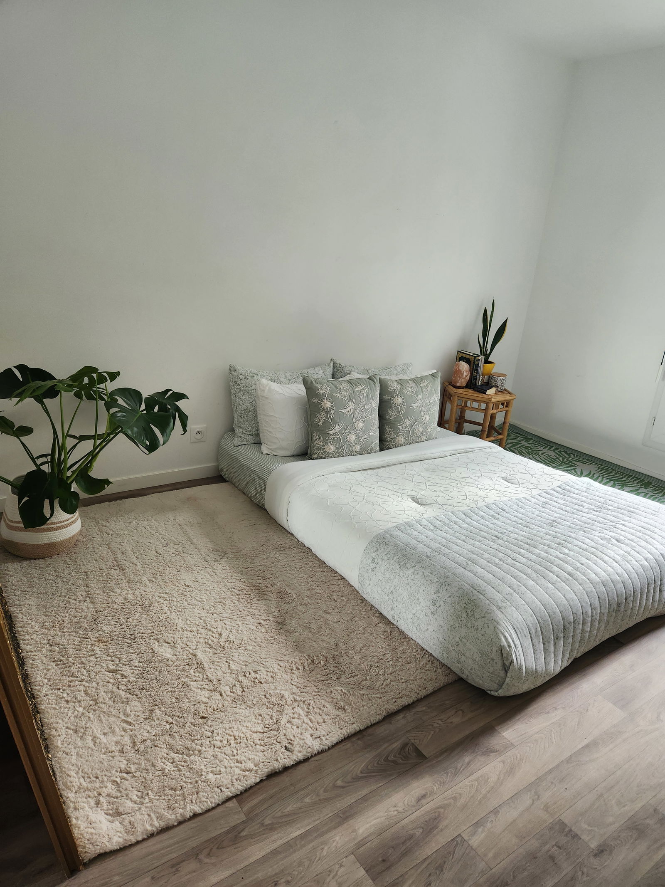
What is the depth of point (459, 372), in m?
3.780
